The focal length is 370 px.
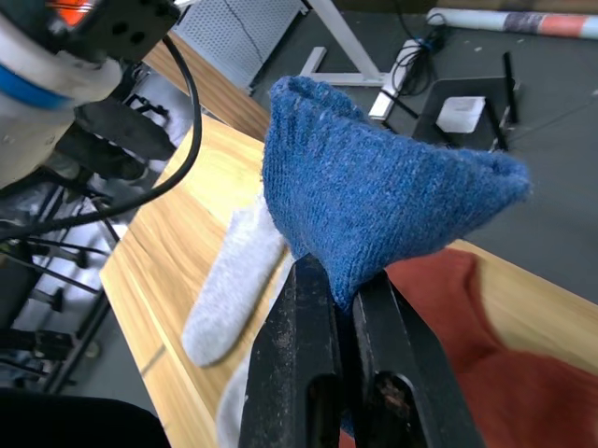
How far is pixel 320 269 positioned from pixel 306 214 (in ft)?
0.065

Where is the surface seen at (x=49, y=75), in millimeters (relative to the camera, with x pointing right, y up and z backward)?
(-92, 54, -134)

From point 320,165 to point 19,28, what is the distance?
121 mm

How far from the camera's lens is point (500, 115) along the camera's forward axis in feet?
3.217

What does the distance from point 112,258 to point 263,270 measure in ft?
1.066

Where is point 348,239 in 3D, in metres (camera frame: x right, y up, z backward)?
(0.010, -0.003, -0.074)

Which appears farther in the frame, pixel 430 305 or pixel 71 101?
pixel 430 305

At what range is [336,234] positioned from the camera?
78 mm

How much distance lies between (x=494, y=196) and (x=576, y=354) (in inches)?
7.56

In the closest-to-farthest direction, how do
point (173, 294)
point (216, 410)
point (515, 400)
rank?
point (515, 400)
point (216, 410)
point (173, 294)

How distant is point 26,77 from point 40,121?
2.1 centimetres

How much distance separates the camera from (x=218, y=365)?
34.4 cm

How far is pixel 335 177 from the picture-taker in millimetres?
82

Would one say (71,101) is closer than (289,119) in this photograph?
No

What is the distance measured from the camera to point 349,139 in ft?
0.265

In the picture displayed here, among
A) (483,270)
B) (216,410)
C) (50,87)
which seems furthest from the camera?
(216,410)

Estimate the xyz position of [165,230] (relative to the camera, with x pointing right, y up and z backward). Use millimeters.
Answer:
(-177, -11, -492)

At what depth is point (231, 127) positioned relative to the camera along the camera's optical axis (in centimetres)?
49.2

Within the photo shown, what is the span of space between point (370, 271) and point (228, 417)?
273mm

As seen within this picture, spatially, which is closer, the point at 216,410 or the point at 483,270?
the point at 483,270

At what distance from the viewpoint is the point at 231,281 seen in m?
0.365

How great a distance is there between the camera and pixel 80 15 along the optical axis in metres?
0.124

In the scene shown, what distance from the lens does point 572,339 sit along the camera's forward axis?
0.203 meters
